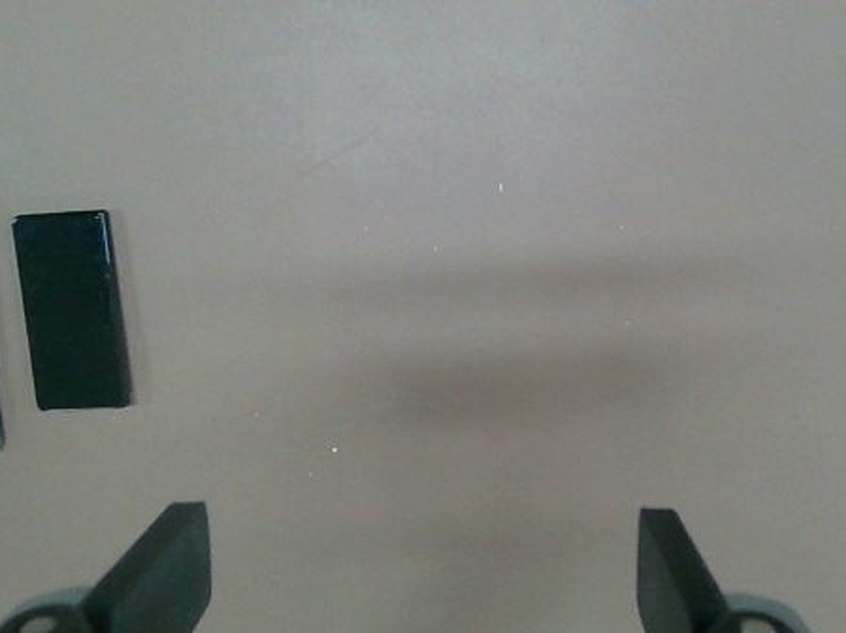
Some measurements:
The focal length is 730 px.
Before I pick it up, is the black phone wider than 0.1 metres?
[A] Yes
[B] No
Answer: B
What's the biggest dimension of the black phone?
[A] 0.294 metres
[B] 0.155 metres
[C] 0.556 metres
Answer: B
